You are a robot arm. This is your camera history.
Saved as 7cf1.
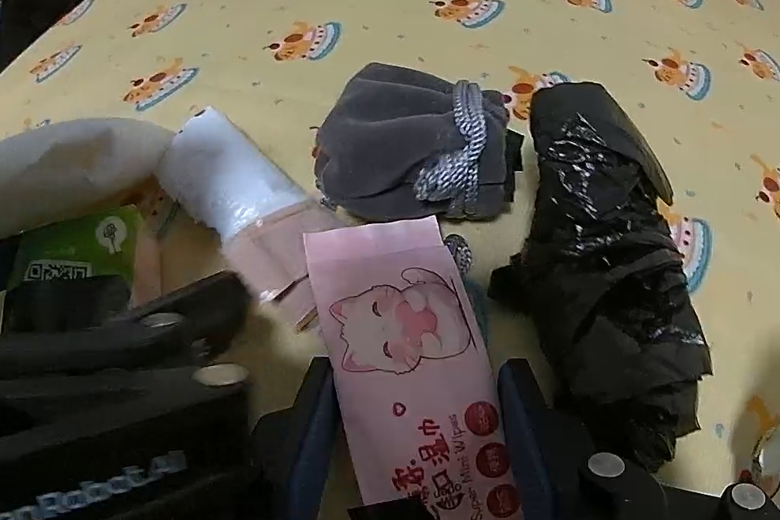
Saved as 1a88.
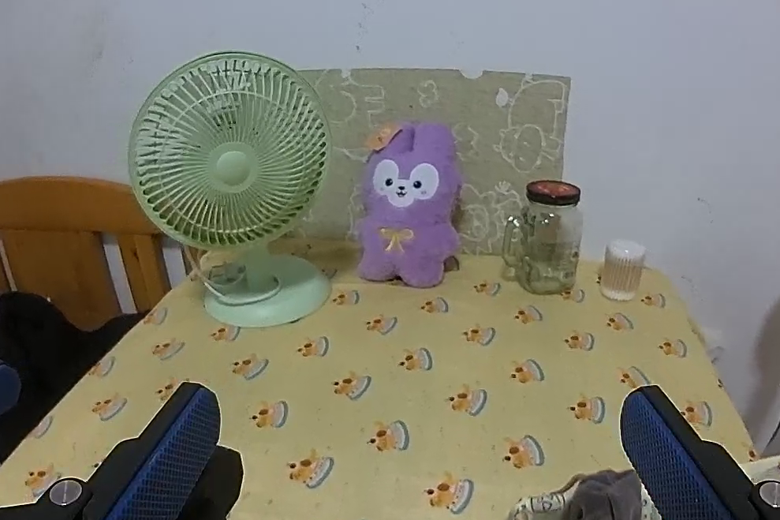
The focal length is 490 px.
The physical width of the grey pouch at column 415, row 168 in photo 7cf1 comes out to 2.1 in.
